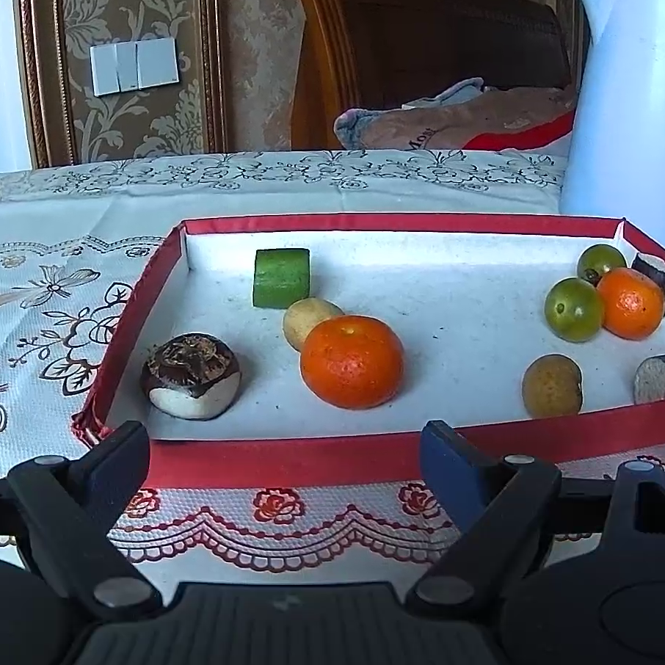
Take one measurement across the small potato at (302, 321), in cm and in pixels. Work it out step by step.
True span ≈ 2.6 cm
Endpoints: (285, 336), (326, 301)
Span in the image = √((326 − 285)² + (336 − 301)²) = 54 px
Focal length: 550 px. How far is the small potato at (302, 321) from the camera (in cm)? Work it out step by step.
Distance from the camera = focal length × true span ÷ span in the image = 550 × 2.6 ÷ 54 = 26.5 cm
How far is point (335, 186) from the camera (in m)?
0.504
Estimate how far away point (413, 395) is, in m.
0.239
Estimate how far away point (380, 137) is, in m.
1.097
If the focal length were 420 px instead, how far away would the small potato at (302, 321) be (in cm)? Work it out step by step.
Distance from the camera = focal length × true span ÷ span in the image = 420 × 2.6 ÷ 54 = 20.2 cm
